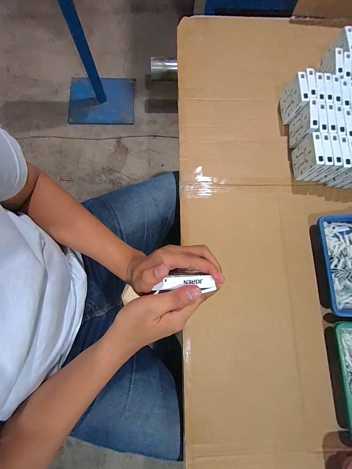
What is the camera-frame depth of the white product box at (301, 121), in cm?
52.3
